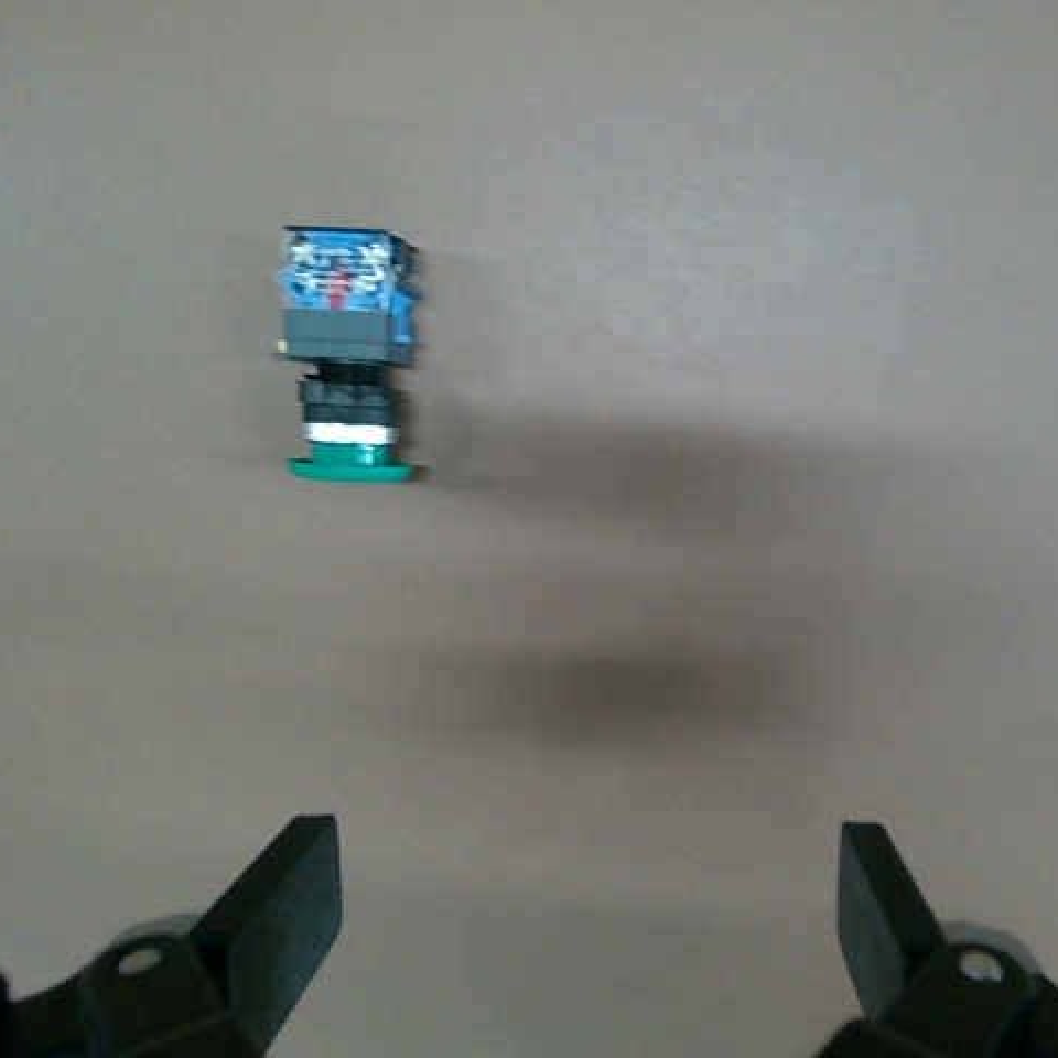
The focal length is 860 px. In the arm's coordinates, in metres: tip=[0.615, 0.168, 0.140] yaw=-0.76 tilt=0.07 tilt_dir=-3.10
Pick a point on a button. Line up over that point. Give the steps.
Button: pixel (347, 351)
Going straight down, the gripper lands at: (638, 632)
Error right in the image ≈ -0.086 m
Error up in the image ≈ 0.099 m
Image right, in the arm's axes = (cos(yaw), sin(yaw)) = (cos(-0.76), sin(-0.76)) = (0.725, -0.689)
Image up, in the arm's axes = (-sin(yaw), cos(yaw)) = (0.689, 0.725)
Move = error right * image right + error up * image up = -0.086 * (0.725, -0.689) + 0.099 * (0.689, 0.725) = (0.006, 0.131) m
New position = tip + move = (0.615, 0.168) + (0.006, 0.131) = (0.621, 0.299) m
Distance to move = sqrt(0.006^2 + 0.131^2) = 0.131 m
Lined up before the move (within 0.02 m)? 0.131 >= 0.02, so no
